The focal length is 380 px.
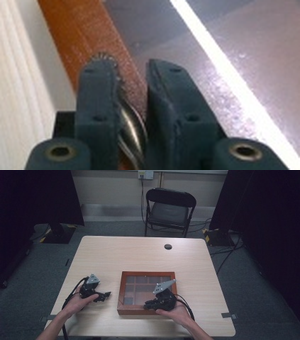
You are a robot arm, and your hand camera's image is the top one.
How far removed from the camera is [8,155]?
0.18 meters

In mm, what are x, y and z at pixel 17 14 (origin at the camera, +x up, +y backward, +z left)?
(43, -219, 80)

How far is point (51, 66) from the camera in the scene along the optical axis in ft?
0.66

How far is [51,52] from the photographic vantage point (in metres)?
0.20

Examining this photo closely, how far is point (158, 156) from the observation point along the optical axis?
90 millimetres

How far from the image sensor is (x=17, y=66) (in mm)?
203

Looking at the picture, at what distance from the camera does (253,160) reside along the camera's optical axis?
73 mm

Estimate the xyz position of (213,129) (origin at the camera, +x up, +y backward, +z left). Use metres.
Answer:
(-0.009, -0.081, -0.013)

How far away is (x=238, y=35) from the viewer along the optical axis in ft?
0.59

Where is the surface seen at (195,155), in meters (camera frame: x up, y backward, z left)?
(-0.015, -0.082, -0.009)

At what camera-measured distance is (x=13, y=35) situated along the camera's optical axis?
21.3 centimetres

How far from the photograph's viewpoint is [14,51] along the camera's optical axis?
208 mm
